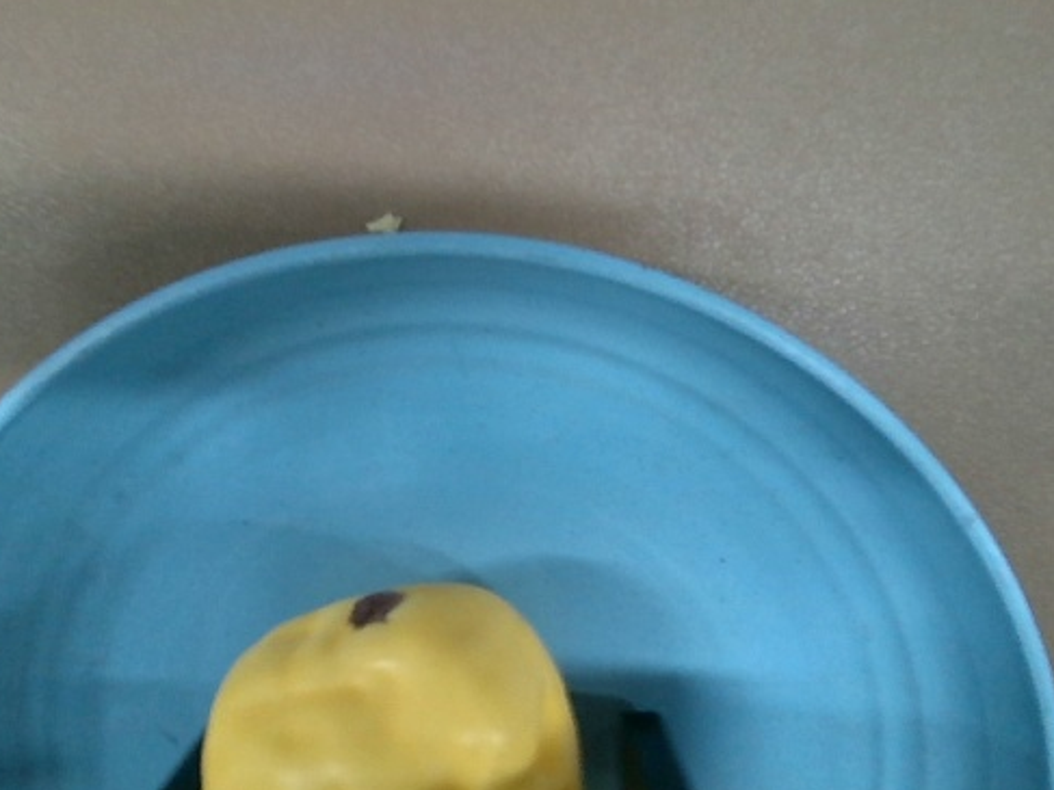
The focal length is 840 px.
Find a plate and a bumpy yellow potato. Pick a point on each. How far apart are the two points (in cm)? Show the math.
Plate: pixel (557, 427), depth ≈ 14.0 cm
Bumpy yellow potato: pixel (392, 780), depth ≈ 11.1 cm
Difference in the image plane ≈ 5.3 cm
Depth difference = 14.0 - 11.1 = 2.9 cm
Distance = √(difference in the image plane² + depth difference²) = √(5.3² + 2.9²) = 6.0 cm
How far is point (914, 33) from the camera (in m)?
0.130
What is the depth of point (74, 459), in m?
0.139
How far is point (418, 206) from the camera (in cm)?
14.0
